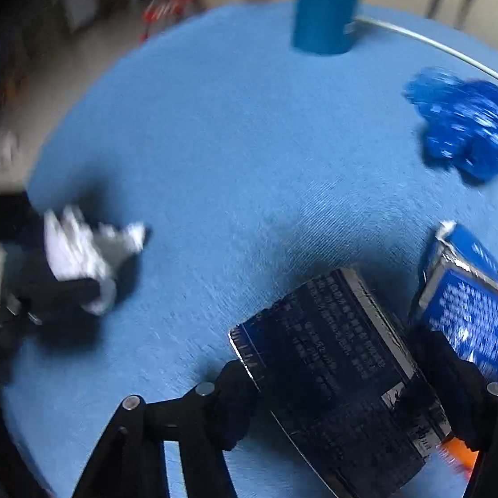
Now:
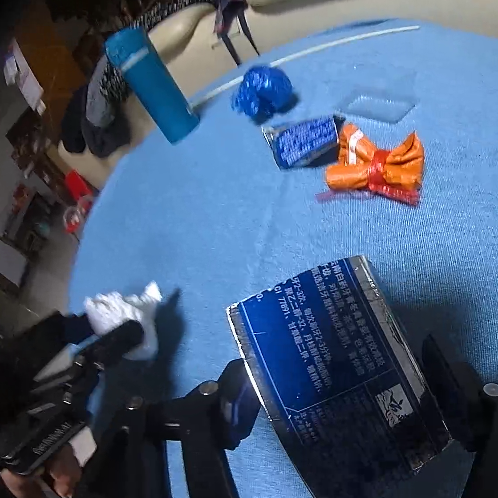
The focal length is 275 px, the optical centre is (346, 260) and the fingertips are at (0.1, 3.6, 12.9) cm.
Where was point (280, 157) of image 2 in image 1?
[431, 322]
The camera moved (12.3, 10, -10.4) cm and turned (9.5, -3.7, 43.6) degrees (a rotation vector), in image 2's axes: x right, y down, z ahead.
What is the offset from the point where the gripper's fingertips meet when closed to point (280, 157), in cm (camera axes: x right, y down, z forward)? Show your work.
Same point in image 1: (431, 322)
Lens distortion: small
Without the rotation = (431, 322) rotated by (-9.5, 3.7, -43.6) degrees = (490, 281)
Shift in x = 490 - 280 = 210 px
Pixels from centre = 490 - 346 = 144 px
Depth = (focal length · move right - pixels from centre · move ahead) / shift = (275 · 12.3 - 144 · (-10.4)) / 210 = (3382.5 - (-1497.6)) / 210 = 4880.1 / 210 = 23.2 cm
Right of the camera ≈ -6.1 cm
Down from the camera ≈ -9.3 cm
Offset = (right, down, depth) - fingertips = (-6.1, -9.3, 23.2) - (0.1, 3.6, 12.9) = (-6.2, -12.9, 10.3) cm
Between the fingers? no
